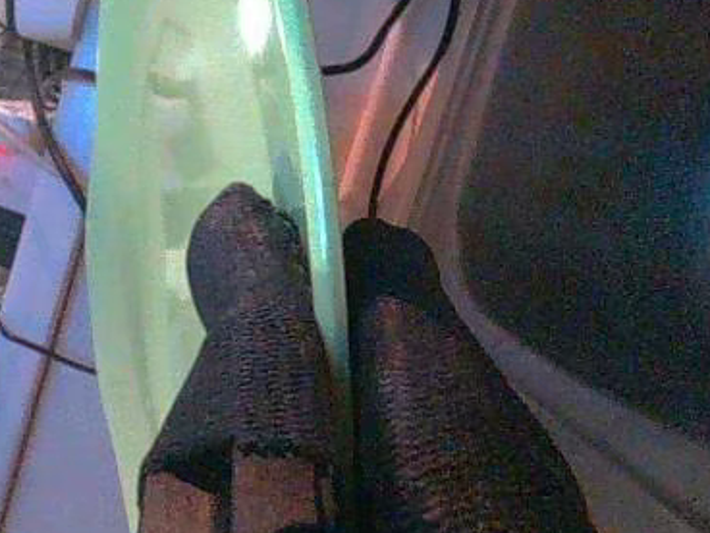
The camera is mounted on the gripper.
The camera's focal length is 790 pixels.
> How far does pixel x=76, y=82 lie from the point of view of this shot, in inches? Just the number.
18.7
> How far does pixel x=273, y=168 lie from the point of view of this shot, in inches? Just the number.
5.2
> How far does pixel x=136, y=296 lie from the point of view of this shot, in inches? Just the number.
8.2
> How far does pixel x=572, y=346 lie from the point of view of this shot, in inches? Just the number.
14.4
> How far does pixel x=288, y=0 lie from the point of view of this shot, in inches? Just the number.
3.3
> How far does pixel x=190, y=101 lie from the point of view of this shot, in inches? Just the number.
6.6
